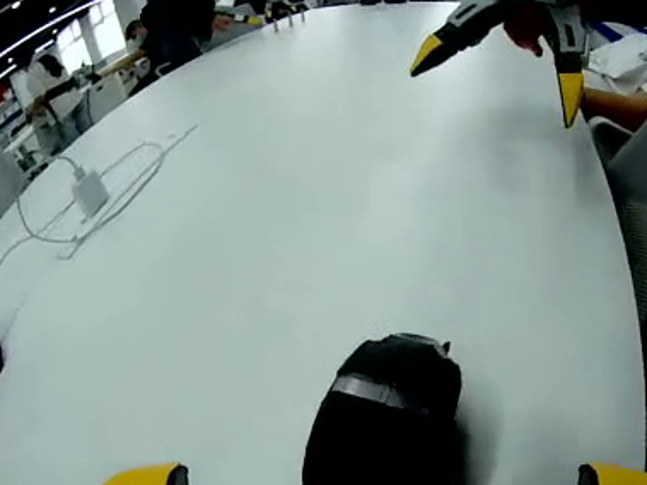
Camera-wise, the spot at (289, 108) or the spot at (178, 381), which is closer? The spot at (178, 381).
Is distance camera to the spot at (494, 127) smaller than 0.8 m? Yes.
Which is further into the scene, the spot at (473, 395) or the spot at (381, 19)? The spot at (381, 19).
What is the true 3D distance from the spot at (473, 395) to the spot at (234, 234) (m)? 0.242 m.
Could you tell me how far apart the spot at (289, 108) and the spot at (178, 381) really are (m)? 0.432 m.
